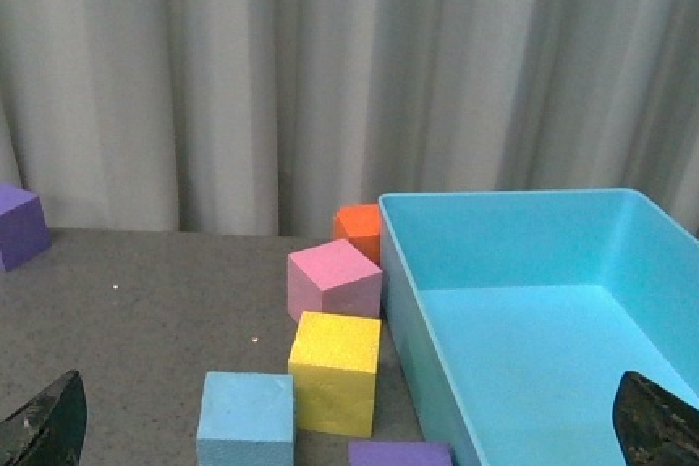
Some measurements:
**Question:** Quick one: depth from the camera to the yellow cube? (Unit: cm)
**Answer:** 44.6 cm.

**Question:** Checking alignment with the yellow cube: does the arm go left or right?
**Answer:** Right.

